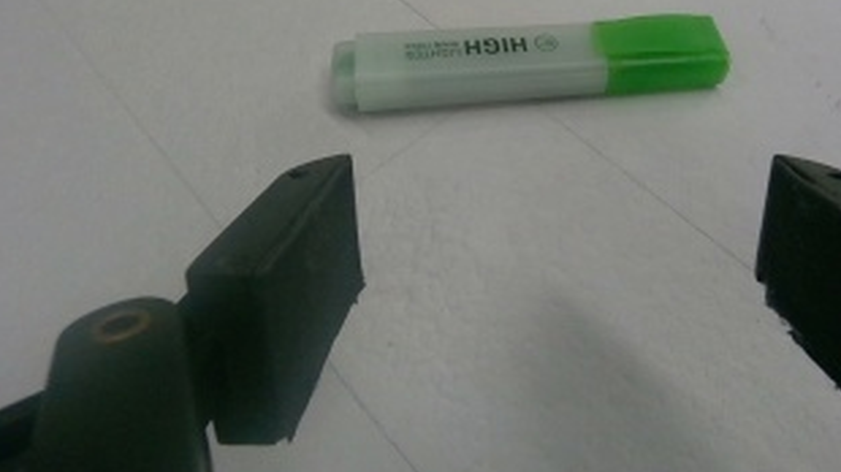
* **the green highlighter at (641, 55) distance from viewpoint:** 18.0 centimetres
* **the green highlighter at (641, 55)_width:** 2.2 centimetres
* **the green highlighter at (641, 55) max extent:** 11.9 centimetres
